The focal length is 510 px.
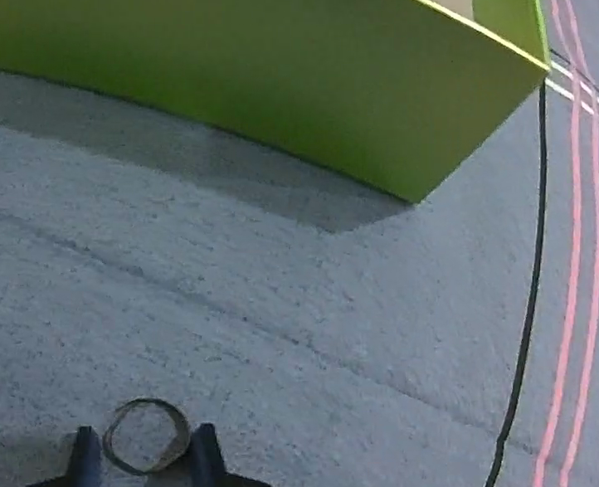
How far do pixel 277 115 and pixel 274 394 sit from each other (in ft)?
0.25

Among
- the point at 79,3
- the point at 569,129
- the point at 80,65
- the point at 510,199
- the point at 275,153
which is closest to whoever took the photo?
the point at 79,3

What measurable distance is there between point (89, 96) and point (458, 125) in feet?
0.36

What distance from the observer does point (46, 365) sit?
0.12m

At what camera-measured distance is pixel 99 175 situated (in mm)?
142

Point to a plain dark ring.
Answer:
(143, 446)

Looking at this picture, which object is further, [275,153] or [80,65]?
[275,153]

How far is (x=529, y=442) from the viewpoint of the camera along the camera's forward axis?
0.15m

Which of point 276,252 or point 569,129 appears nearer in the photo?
point 276,252

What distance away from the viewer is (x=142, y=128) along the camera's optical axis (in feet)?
0.50

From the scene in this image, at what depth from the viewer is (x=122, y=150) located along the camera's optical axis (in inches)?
5.77

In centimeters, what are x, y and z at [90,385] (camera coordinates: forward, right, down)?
(12.0, -5.3, 3.6)

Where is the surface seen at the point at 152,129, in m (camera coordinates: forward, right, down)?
(0.152, -0.044, -0.036)

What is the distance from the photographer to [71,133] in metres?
0.14

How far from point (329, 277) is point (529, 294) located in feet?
0.26

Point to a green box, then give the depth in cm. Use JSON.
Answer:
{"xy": [121, 20], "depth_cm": 11.9}

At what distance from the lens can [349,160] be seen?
15.5 cm

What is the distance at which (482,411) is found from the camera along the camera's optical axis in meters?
0.15

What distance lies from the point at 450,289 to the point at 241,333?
0.07 metres
